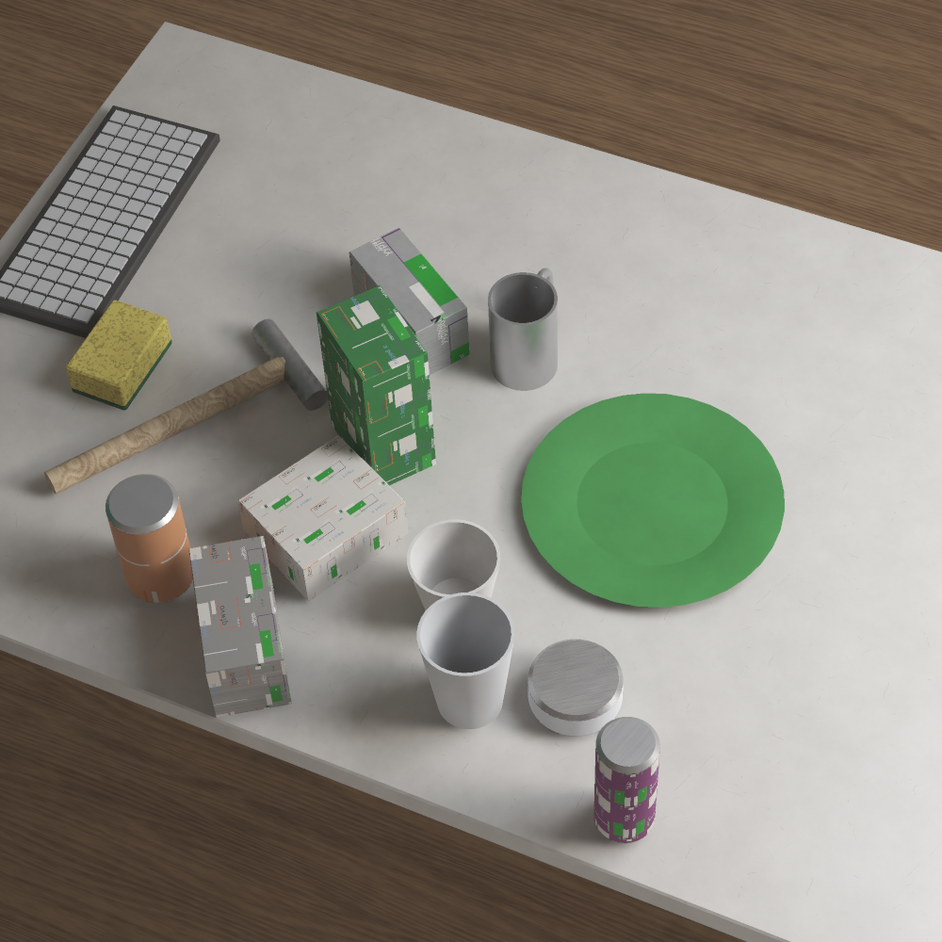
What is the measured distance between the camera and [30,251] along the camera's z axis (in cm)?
232.8

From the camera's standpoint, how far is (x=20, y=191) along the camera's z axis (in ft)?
11.69

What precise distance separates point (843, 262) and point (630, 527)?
405mm

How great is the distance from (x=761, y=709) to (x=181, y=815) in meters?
1.13

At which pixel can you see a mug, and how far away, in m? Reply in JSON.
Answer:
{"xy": [524, 330], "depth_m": 2.143}

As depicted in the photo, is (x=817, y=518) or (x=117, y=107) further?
(x=117, y=107)

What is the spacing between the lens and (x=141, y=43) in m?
3.76

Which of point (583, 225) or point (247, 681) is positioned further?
point (583, 225)

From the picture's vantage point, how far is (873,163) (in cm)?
353.9

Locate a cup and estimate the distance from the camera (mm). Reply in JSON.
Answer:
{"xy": [453, 560], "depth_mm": 2070}

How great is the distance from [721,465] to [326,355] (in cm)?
39.5

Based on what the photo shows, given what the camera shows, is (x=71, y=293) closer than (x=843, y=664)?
No

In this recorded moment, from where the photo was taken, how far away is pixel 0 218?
353.0 centimetres

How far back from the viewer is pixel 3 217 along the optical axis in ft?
11.59

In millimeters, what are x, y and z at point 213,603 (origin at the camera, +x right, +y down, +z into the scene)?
(-230, 118, 1988)

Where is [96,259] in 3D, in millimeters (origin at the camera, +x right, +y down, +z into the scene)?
(-390, -220, 2318)

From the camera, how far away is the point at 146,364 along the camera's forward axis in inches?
87.73

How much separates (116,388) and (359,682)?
1.327ft

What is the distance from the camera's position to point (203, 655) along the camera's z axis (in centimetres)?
195.6
